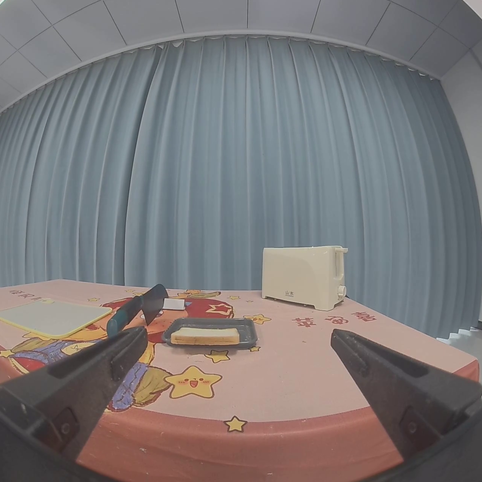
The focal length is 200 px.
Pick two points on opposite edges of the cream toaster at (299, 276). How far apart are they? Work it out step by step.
Actual size: about 23.1 cm
Edge pixels: (262, 275), (344, 278)
Size in the image = sqrt((344 - 262)^2 + (278 - 275)^2) = 82 px
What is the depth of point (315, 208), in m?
1.212
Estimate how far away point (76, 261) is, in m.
1.192
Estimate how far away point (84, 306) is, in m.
0.407
